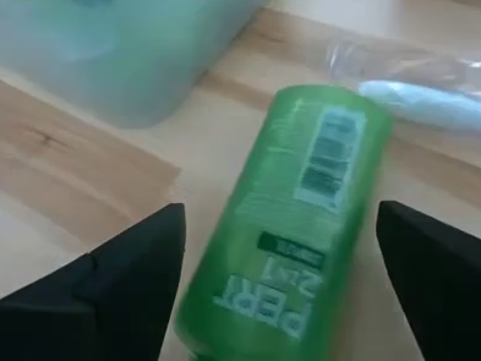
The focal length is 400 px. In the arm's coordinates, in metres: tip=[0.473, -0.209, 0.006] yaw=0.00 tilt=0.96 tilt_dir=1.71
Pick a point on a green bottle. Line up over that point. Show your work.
Green bottle: at (291, 231)
Going straight down, the gripper lands at: (286, 214)
Offset right in the picture ≈ 0.002 m
Offset up in the picture ≈ -0.009 m
Picture right, in the arm's axes = (cos(yaw), sin(yaw)) = (cos(0.00), sin(0.00)) = (1.000, 0.000)
Picture up, in the arm's axes = (-sin(yaw), cos(yaw)) = (0.000, 1.000)
Move = offset right · picture right + offset up · picture up = 0.002 · (1.000, 0.000) + (-0.009) · (0.000, 1.000) = (0.002, -0.009) m
Goal = tip + move = (0.473, -0.209) + (0.002, -0.009) = (0.475, -0.218) m
Distance to move = √(0.002² + (-0.009)²) = 0.009 m
Already lined up (within 0.02 m)? 0.009 < 0.02, so yes
